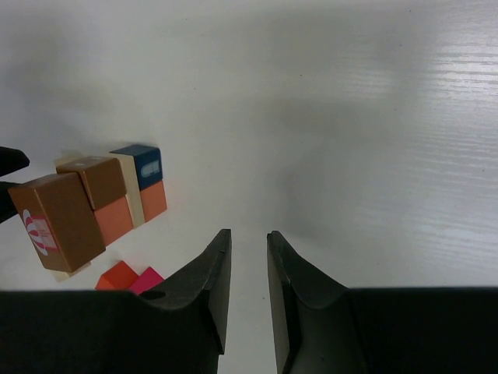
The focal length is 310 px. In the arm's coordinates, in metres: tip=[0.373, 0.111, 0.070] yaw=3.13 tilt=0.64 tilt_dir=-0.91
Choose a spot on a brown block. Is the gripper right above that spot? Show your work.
Brown block: at (50, 202)
Spot straight below the gripper: (299, 182)
Gap right in the picture ≈ -0.125 m
Gap up in the picture ≈ 0.001 m
Picture right, in the arm's axes = (cos(yaw), sin(yaw)) = (cos(3.13), sin(3.13)) = (-1.000, 0.012)
Picture up, in the arm's axes = (-sin(yaw), cos(yaw)) = (-0.012, -1.000)
Move = gap right × picture right + gap up × picture up = -0.125 × (-1.000, 0.012) + 0.001 × (-0.012, -1.000) = (0.125, -0.003) m
New position = tip + move = (0.373, 0.111) + (0.125, -0.003) = (0.498, 0.108) m
Length of the move = √(0.125² + (-0.003)²) = 0.125 m
Lined up (within 0.02 m)? 0.125 ≥ 0.02, so no
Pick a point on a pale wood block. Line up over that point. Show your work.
Pale wood block: at (127, 161)
Spot straight below the gripper: (299, 182)
Gap right in the picture ≈ -0.123 m
Gap up in the picture ≈ 0.011 m
Picture right, in the arm's axes = (cos(yaw), sin(yaw)) = (cos(3.13), sin(3.13)) = (-1.000, 0.012)
Picture up, in the arm's axes = (-sin(yaw), cos(yaw)) = (-0.012, -1.000)
Move = gap right × picture right + gap up × picture up = -0.123 × (-1.000, 0.012) + 0.011 × (-0.012, -1.000) = (0.123, -0.012) m
New position = tip + move = (0.373, 0.111) + (0.123, -0.012) = (0.496, 0.099) m
Length of the move = √(0.123² + (-0.012)²) = 0.124 m
Lined up before moving (within 0.02 m)? 0.124 ≥ 0.02, so no
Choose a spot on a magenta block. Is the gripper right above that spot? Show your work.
Magenta block: at (149, 278)
Spot straight below the gripper: (299, 182)
Gap right in the picture ≈ -0.154 m
Gap up in the picture ≈ -0.128 m
Picture right, in the arm's axes = (cos(yaw), sin(yaw)) = (cos(3.13), sin(3.13)) = (-1.000, 0.012)
Picture up, in the arm's axes = (-sin(yaw), cos(yaw)) = (-0.012, -1.000)
Move = gap right × picture right + gap up × picture up = -0.154 × (-1.000, 0.012) + (-0.128) × (-0.012, -1.000) = (0.156, 0.126) m
New position = tip + move = (0.373, 0.111) + (0.156, 0.126) = (0.529, 0.237) m
Length of the move = √(0.156² + 0.126²) = 0.201 m
Lined up (within 0.02 m)? 0.201 ≥ 0.02, so no
